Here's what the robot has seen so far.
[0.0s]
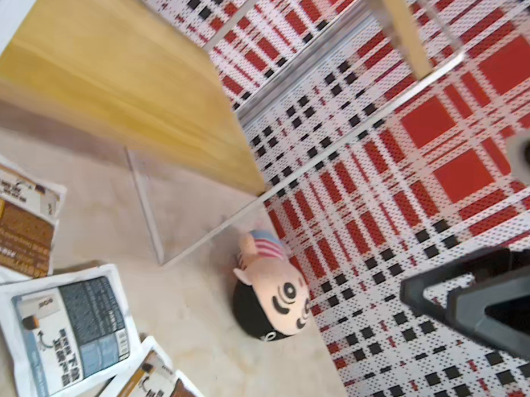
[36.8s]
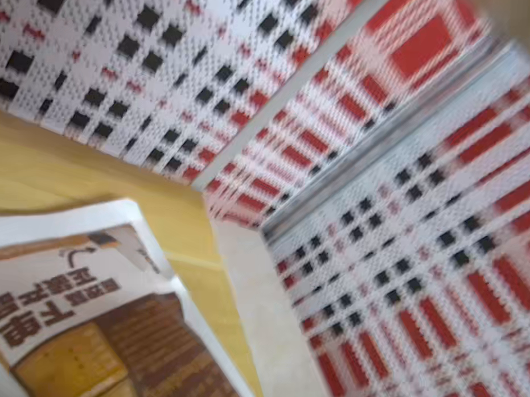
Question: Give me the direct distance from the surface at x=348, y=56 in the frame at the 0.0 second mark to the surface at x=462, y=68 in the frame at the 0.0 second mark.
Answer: 21.4 centimeters

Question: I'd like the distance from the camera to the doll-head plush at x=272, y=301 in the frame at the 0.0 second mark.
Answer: 49.9 centimeters

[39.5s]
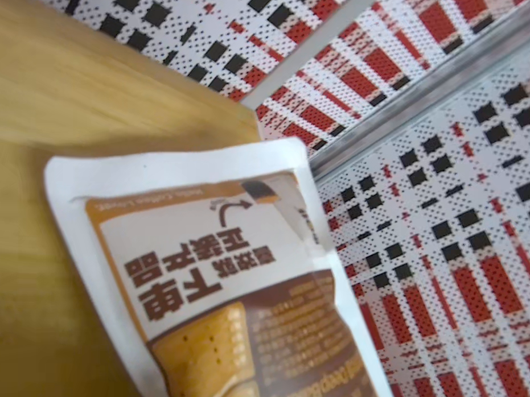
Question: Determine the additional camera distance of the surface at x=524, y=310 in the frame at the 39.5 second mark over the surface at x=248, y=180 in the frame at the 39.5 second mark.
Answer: 37.1 centimeters

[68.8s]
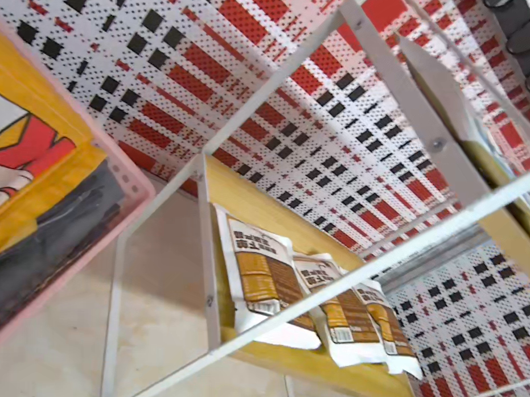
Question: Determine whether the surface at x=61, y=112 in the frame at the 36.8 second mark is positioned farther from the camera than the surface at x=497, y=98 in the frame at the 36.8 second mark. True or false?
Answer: False

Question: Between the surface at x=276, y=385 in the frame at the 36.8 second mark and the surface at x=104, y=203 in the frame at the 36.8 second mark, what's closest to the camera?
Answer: The surface at x=104, y=203 in the frame at the 36.8 second mark

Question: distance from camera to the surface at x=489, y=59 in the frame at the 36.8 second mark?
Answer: 59.0 centimeters

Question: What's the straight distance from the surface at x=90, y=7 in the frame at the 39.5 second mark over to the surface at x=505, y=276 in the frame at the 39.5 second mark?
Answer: 55.3 centimeters

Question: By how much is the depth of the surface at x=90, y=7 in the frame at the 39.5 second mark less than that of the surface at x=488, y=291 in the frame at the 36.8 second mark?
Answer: 18.7 centimeters

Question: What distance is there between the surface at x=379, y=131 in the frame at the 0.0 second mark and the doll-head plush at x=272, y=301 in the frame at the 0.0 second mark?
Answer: 46.2 centimeters

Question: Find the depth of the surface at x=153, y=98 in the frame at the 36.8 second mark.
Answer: 45.1 centimeters

